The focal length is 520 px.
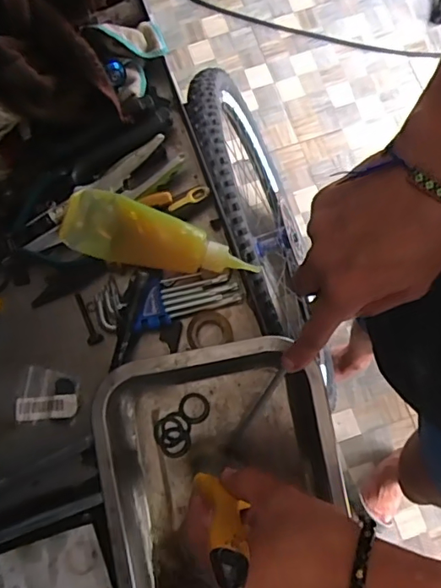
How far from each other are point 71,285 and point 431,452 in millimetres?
474

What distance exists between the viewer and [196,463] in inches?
17.09

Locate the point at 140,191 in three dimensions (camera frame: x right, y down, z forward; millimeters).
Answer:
(-76, -98, 495)

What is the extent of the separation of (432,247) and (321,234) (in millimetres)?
67

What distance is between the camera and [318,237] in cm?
32.8

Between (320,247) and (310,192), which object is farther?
(310,192)

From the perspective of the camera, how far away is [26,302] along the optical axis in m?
0.497

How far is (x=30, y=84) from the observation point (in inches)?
18.38

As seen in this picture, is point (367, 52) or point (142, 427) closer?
point (142, 427)

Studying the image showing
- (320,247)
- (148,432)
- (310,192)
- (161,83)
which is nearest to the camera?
(320,247)

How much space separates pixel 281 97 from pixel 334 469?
130.5 cm

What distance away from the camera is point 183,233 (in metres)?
0.465

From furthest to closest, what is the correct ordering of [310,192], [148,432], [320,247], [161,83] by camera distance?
[310,192], [161,83], [148,432], [320,247]

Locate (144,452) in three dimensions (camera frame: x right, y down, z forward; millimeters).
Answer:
(-66, 138, 452)

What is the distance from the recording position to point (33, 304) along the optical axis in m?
0.495

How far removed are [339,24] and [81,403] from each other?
1.528 metres

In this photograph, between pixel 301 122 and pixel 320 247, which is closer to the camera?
pixel 320 247

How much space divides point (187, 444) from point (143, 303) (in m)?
0.131

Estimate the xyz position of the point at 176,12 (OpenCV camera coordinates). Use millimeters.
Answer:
(-129, -839, 1545)

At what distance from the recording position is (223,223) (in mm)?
515

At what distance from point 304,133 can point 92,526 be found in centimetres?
130.1

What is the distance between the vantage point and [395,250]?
29.8 cm

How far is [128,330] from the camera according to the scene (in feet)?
1.511
